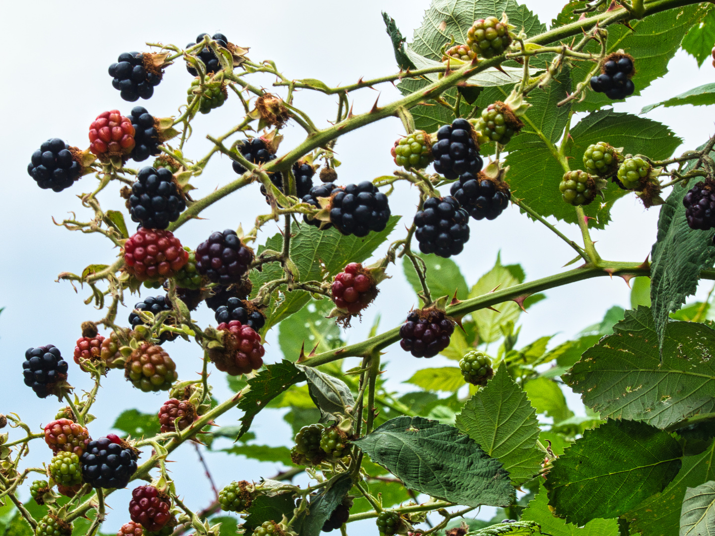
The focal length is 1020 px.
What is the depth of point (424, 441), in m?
0.324
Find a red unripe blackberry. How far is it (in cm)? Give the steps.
Pixel: (154, 254)
Edges: (123, 253), (188, 255)
Size in pixels = √((188 - 123)² + (255 - 253)²) = 65 px
Real size ≈ 1.9 cm
Depth = focal length · real size / size in pixels = 1020 · 1.9 / 65 = 29.8 cm
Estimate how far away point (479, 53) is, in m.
0.302
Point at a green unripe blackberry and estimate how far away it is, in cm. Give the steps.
Pixel: (488, 37)
Edges: (467, 38), (510, 36)
Size in pixels = √((510 - 467)² + (38 - 36)²) = 43 px
Real size ≈ 1.3 cm
Depth = focal length · real size / size in pixels = 1020 · 1.3 / 43 = 30.8 cm
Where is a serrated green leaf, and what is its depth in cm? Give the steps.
Pixel: (438, 462)
Edges: (368, 434), (513, 494)
Size in pixels = √((513 - 368)² + (494 - 434)²) = 157 px
Real size ≈ 4.8 cm
Depth = focal length · real size / size in pixels = 1020 · 4.8 / 157 = 31.2 cm
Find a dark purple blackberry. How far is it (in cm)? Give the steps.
Pixel: (155, 199)
Edges: (152, 167), (157, 228)
Size in pixels = √((157 - 152)² + (228 - 167)²) = 61 px
Real size ≈ 1.8 cm
Depth = focal length · real size / size in pixels = 1020 · 1.8 / 61 = 30.1 cm
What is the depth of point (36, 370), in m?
0.359
